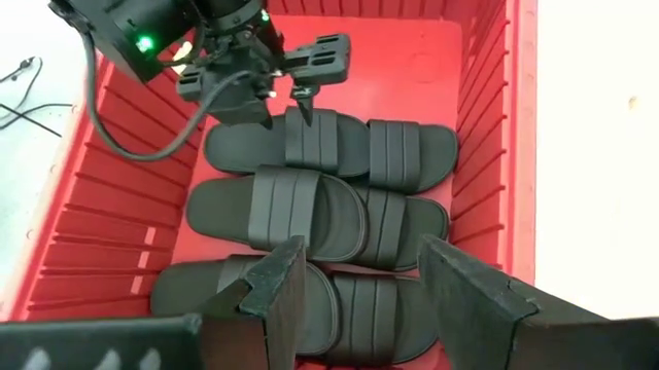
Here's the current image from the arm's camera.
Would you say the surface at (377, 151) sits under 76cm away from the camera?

yes

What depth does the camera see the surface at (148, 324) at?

3.5cm or so.

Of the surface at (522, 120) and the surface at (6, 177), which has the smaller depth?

The surface at (522, 120), by the look of it.

